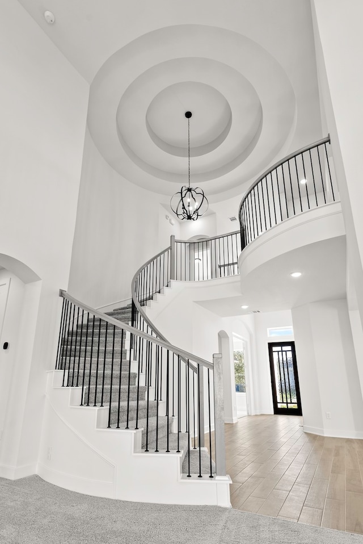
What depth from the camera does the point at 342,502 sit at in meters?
2.96

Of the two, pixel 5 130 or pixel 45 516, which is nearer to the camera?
pixel 45 516

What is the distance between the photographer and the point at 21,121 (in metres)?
4.34

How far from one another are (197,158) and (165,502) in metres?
8.18

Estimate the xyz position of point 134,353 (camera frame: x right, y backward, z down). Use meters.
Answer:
(-0.73, -4.66, 1.25)

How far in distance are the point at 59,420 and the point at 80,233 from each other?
13.9 feet

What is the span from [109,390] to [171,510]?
155 centimetres

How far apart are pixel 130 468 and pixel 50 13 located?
21.5ft

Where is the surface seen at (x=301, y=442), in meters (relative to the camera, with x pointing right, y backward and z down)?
(2.30, -5.81, 3.25)

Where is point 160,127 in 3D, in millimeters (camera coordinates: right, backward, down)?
(-563, -8258, -3924)

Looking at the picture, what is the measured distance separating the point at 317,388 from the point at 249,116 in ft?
21.8

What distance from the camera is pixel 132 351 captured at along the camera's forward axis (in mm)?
5027

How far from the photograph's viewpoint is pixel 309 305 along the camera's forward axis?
7.21 meters

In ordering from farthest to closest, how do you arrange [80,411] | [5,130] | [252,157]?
1. [252,157]
2. [5,130]
3. [80,411]

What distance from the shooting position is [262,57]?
19.7ft

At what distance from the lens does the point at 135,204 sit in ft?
29.7

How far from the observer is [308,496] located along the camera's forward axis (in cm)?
308

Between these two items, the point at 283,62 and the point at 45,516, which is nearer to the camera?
the point at 45,516

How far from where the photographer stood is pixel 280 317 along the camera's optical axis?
10.8 m

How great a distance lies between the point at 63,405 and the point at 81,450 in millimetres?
597

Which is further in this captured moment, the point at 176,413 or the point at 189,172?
the point at 189,172

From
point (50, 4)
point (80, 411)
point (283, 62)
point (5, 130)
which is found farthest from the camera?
point (283, 62)

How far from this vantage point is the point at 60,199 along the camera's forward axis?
4.79 m
